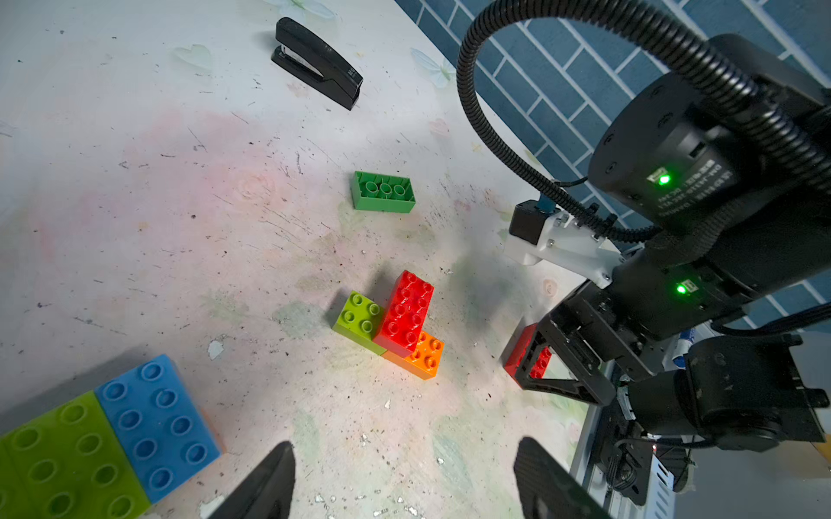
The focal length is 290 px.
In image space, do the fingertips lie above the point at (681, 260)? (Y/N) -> N
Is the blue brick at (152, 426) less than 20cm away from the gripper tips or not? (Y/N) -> Y
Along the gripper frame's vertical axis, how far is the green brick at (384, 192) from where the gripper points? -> 2.5cm up
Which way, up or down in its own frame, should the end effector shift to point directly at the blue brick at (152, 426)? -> down
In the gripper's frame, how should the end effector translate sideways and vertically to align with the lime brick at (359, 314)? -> 3.9cm to the left, 4.7cm down
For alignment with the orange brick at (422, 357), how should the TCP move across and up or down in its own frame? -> 1.4cm to the right, 8.4cm down
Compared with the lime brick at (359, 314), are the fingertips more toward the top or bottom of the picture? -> bottom
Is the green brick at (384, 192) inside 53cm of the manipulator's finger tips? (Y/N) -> Y
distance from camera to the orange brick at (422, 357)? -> 25.1cm
